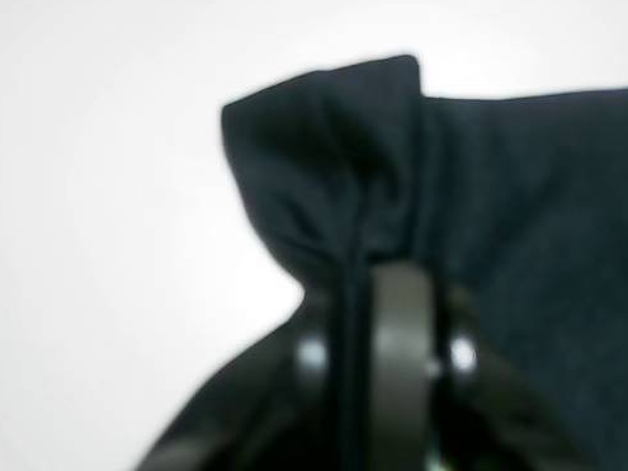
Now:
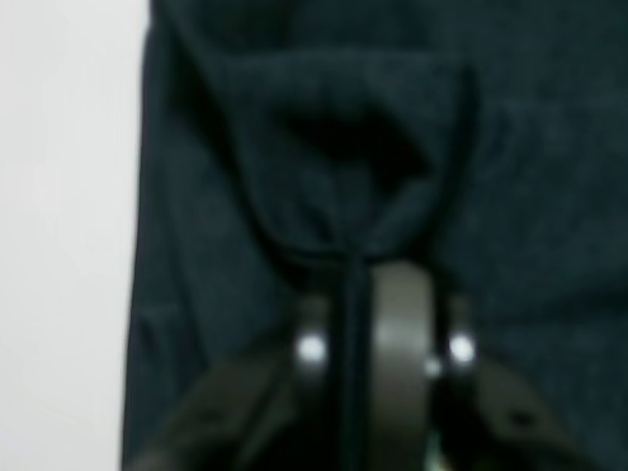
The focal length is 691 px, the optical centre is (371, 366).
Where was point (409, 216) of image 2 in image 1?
moved
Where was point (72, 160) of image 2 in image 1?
out of view
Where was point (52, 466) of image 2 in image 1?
out of view
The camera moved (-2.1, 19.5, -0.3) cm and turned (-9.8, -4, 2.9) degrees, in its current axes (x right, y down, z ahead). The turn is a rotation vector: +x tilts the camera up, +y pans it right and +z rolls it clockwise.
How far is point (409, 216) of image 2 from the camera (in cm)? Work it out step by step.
In image 1: it moved, so can't triangulate
Depth ≈ 12.4 cm
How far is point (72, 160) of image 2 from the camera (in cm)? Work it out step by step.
In image 1: out of view, so can't triangulate
Depth ≈ 13.2 cm
